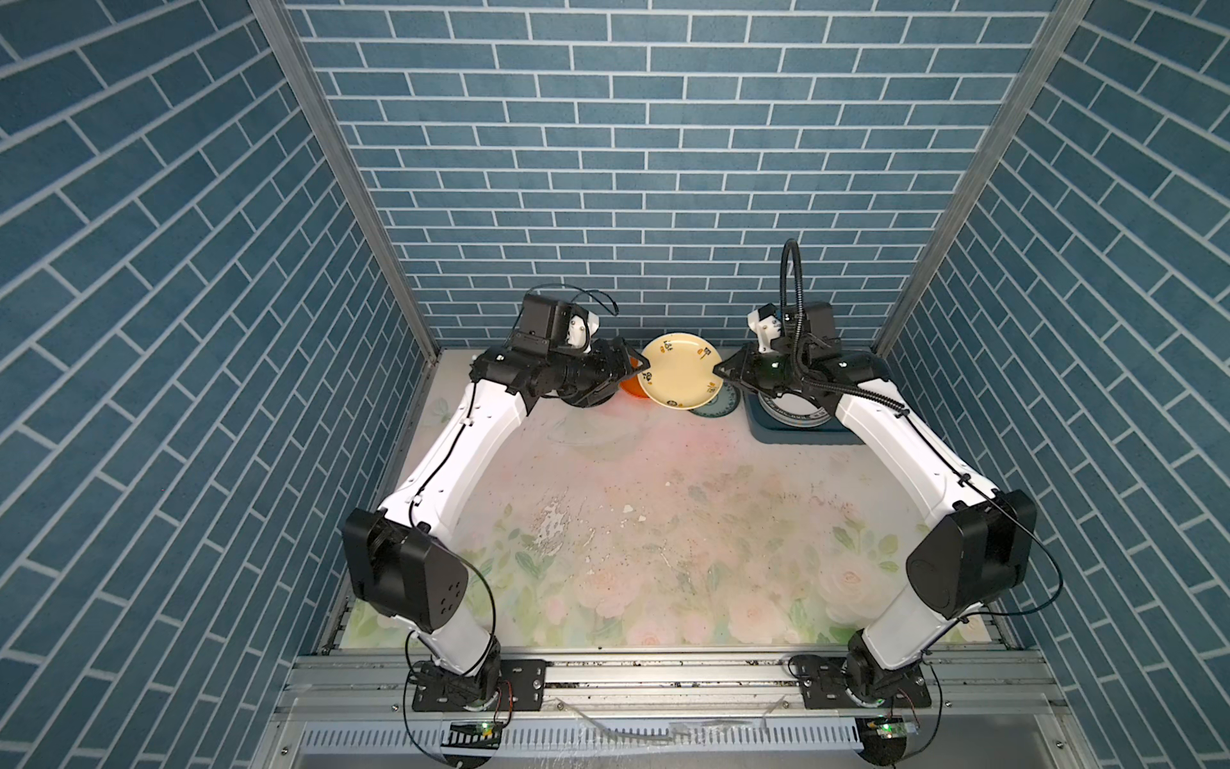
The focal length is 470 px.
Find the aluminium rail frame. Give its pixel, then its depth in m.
(1022, 715), 0.732 m
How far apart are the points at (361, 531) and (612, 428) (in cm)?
68.8
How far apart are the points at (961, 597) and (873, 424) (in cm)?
19.1
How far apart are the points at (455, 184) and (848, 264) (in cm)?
87.4
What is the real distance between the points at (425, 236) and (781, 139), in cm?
76.2
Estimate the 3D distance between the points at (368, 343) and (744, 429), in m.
0.843
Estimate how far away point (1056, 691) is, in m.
0.751
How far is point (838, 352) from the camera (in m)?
0.654
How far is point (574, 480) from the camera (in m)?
1.001
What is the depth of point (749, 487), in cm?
98.9
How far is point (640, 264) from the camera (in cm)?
109.3
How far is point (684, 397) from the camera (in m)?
0.811
